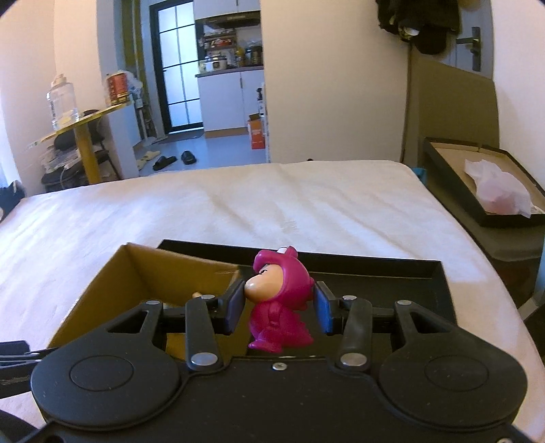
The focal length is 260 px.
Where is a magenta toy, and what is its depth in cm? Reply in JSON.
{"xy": [281, 289], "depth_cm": 12.0}
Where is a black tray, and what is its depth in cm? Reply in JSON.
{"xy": [385, 282], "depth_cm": 29.9}
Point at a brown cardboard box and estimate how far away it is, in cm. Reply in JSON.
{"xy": [139, 274], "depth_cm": 26.2}
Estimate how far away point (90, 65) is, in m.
1.068
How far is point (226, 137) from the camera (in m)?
2.483
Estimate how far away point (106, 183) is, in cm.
67.3
